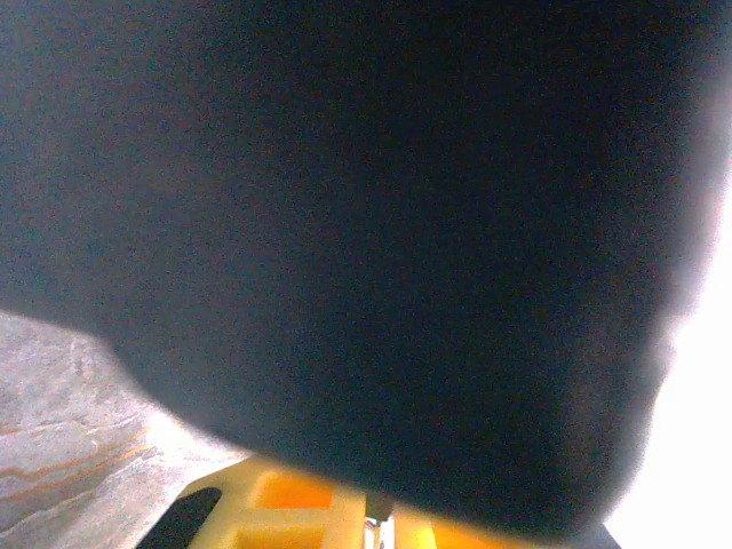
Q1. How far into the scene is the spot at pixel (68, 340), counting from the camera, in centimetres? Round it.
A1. It's about 7 centimetres away.

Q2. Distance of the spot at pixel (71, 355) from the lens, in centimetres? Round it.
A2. Roughly 7 centimetres from the viewpoint.

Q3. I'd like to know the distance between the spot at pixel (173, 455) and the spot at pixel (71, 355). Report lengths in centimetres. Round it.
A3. approx 4 centimetres

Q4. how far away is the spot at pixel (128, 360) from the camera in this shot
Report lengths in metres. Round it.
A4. Estimated at 0.08 metres.

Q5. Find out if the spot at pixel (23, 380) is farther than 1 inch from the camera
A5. Yep

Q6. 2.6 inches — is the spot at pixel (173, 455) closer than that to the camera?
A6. Nope

